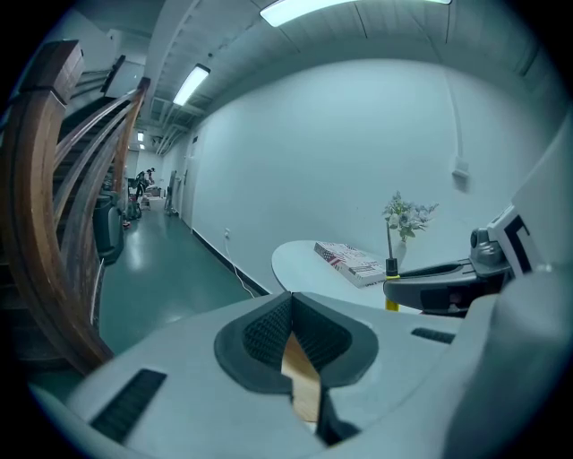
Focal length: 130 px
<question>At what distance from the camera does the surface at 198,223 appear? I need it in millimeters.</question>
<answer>~1910 millimeters.</answer>
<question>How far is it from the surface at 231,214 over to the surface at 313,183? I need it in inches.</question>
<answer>~37 inches.</answer>
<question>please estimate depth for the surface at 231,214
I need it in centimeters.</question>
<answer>~136 centimeters.</answer>
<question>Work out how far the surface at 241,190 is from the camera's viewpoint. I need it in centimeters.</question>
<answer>~126 centimeters.</answer>
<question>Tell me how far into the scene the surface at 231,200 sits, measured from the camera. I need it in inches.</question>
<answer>~53 inches.</answer>
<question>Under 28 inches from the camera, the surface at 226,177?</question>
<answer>No.</answer>
